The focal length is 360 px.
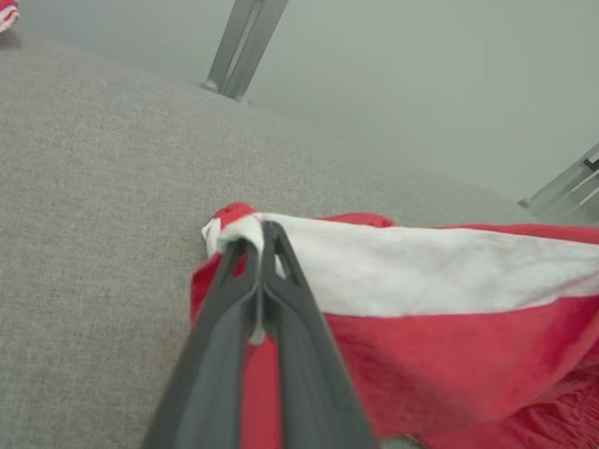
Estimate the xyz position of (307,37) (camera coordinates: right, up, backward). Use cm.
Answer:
(1.4, 33.7, -64.3)

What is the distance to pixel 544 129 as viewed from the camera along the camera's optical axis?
0.97m

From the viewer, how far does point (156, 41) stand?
0.59 metres

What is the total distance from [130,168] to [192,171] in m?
0.04

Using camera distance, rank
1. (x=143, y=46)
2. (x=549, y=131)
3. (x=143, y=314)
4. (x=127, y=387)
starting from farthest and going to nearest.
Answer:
(x=549, y=131)
(x=143, y=46)
(x=143, y=314)
(x=127, y=387)

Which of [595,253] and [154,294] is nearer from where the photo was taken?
[154,294]

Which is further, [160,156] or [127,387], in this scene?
[160,156]

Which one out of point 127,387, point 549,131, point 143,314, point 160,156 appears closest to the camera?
point 127,387

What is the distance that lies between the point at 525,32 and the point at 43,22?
0.89 m

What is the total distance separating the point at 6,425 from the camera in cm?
12.0

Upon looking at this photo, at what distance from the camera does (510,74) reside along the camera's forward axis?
0.81 meters

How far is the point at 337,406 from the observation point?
0.06 metres

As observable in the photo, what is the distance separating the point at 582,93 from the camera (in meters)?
0.91

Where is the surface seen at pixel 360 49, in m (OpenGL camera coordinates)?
(0.113, 0.329, -0.682)

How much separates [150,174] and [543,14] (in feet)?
2.75

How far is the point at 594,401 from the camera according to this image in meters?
0.26

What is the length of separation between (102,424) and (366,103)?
2.476ft

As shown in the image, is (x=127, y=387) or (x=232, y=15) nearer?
(x=127, y=387)

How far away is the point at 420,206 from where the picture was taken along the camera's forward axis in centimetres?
41.4

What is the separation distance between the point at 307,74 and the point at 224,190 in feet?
1.69

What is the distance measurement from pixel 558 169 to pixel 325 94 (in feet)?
2.51

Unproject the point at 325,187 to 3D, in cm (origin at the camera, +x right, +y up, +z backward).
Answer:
(2.3, 3.4, -33.7)

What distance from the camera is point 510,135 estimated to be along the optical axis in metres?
0.95
